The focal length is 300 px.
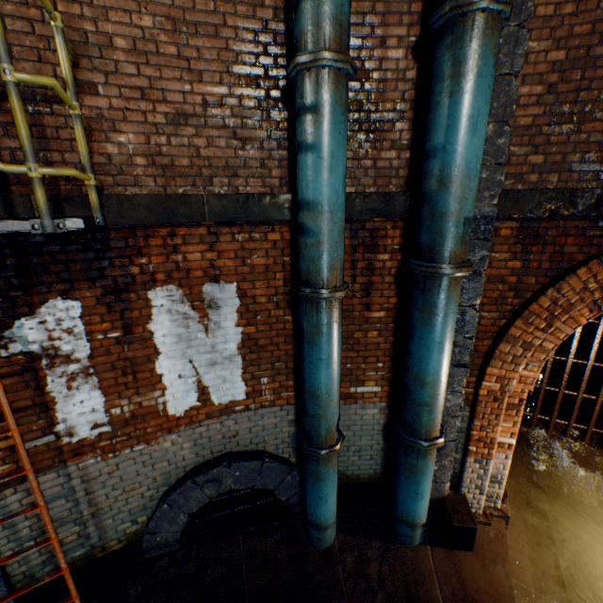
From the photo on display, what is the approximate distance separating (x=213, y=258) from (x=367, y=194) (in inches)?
72.3

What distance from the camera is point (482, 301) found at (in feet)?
12.2

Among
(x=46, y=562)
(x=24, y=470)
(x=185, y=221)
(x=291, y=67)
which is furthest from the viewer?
(x=46, y=562)

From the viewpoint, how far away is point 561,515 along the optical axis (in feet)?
16.6

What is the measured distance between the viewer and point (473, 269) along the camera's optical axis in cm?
343

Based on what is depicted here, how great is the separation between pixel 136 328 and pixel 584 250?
497 cm

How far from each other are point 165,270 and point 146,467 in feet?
8.12

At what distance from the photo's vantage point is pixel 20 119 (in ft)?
5.33

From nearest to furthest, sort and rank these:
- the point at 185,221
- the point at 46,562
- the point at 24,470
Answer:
the point at 24,470 → the point at 185,221 → the point at 46,562

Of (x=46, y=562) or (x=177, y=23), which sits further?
(x=46, y=562)

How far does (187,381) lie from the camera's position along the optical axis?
362 centimetres

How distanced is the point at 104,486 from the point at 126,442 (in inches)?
23.4

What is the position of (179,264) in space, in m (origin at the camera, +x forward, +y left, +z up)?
(3.22, 1.30, 0.40)

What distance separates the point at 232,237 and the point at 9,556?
3.00m

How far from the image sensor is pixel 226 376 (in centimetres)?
378

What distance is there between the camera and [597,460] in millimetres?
6121

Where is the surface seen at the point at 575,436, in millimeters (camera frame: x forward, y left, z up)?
(6516, -5915, -2922)

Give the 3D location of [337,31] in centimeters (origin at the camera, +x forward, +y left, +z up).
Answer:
(245, -29, 219)

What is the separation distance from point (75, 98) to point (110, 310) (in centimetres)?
184

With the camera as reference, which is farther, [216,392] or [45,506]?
[216,392]

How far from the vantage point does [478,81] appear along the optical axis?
2545 mm

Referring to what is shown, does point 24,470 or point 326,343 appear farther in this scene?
point 326,343

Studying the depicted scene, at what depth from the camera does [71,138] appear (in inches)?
103
